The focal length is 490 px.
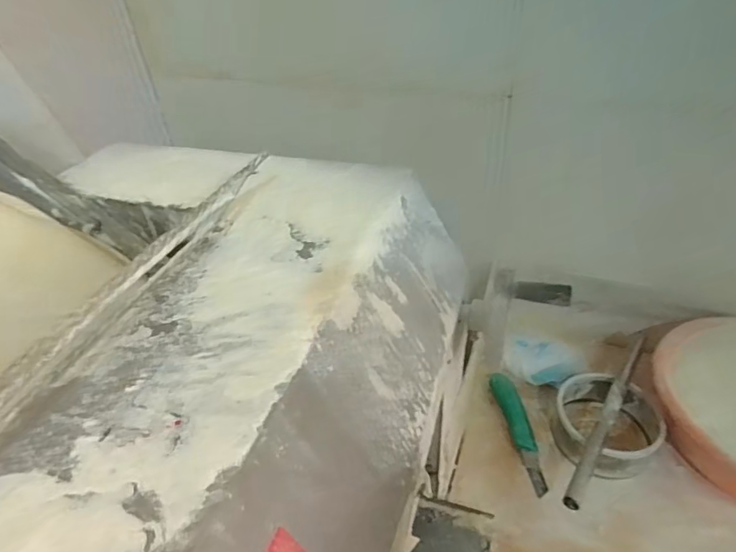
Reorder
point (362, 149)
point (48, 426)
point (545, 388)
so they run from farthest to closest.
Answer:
point (362, 149) > point (545, 388) > point (48, 426)

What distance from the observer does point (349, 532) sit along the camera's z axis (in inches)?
10.54

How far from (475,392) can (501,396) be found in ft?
0.151

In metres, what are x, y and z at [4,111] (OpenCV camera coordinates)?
(-0.437, -0.197, 0.586)

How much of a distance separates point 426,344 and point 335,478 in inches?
5.52

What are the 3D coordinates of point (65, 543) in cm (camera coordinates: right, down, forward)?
(-12.4, 10.9, 19.9)

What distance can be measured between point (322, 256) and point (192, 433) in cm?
15.2

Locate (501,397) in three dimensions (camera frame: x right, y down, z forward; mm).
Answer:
(182, 166, 667)

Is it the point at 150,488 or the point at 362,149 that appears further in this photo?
the point at 362,149

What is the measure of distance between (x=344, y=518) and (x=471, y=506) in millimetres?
381

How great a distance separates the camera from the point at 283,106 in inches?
31.45

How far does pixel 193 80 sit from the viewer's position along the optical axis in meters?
0.800

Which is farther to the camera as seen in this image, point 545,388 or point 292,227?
point 545,388

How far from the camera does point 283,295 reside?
0.314m

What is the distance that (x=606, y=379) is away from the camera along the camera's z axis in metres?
0.620

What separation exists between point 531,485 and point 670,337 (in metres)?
0.244

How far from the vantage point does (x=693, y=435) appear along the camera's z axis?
531mm

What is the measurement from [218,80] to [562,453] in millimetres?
750

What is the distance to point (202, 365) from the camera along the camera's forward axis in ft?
0.891

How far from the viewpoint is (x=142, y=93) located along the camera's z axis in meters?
0.781

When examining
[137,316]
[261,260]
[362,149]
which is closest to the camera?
[137,316]

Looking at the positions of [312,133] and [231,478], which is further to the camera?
[312,133]

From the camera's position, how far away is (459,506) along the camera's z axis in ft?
1.921
